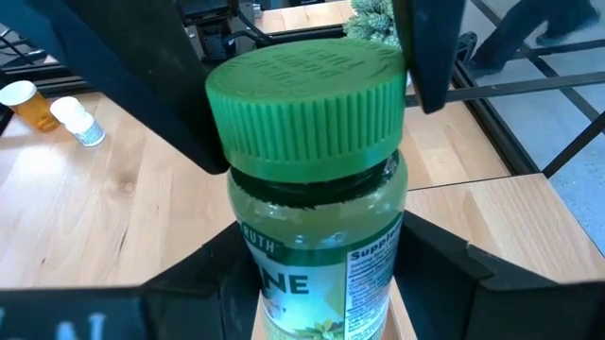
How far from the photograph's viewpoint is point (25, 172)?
429mm

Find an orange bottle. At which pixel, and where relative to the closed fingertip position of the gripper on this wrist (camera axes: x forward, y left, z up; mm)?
[27,104], offset (320, 401, 109)

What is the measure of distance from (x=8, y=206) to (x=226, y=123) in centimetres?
50.5

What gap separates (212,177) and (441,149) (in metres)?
0.307

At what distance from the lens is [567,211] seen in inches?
11.69

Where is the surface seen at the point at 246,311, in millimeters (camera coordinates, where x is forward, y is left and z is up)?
(75, 14, -36)

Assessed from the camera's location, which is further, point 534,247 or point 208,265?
point 534,247

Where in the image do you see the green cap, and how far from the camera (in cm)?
(307, 85), 5.8 cm

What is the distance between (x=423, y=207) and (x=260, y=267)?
0.269 metres

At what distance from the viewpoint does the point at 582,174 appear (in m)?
1.219

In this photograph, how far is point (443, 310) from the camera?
7.1 centimetres

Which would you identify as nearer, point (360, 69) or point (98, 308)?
point (98, 308)

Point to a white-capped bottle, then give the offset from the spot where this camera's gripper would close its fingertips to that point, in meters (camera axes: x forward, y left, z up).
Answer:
[81,119], offset (0.309, 0.315, 0.086)

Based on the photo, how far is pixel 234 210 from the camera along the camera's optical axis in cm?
7.5

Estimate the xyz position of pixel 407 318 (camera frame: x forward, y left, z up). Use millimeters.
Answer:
(254, -90, -127)

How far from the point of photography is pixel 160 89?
0.065m

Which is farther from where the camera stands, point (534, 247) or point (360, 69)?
point (534, 247)

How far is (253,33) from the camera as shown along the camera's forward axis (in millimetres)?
520

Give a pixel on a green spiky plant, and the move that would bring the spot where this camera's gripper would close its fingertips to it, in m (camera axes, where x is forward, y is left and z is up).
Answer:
(372, 19), offset (0.273, -0.080, 0.206)

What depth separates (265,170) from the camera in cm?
6.1

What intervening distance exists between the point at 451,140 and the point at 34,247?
0.543m
